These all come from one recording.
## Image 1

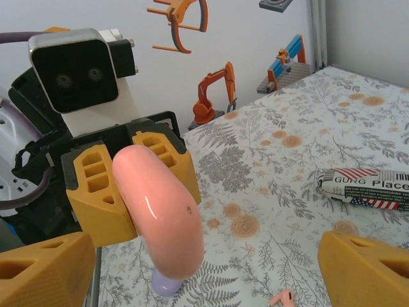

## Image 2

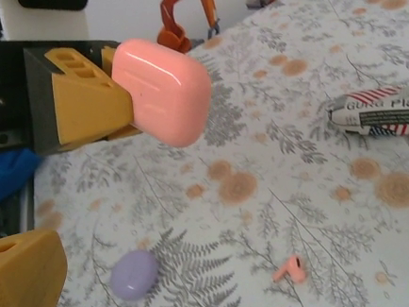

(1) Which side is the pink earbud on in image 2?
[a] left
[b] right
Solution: b
